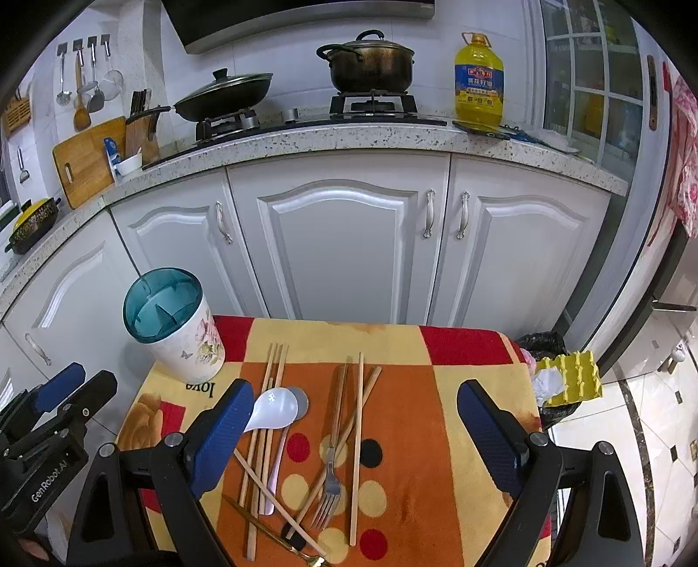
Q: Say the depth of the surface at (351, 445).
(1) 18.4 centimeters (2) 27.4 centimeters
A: 2
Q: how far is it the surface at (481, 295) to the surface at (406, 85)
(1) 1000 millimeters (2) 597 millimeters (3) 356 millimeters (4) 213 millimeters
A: 2
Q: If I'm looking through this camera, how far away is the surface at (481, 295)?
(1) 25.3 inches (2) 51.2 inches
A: 1
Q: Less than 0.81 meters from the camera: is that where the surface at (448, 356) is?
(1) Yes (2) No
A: 1
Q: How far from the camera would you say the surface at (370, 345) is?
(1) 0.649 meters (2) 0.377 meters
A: 2
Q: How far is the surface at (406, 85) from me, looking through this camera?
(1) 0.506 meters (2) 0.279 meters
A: 1
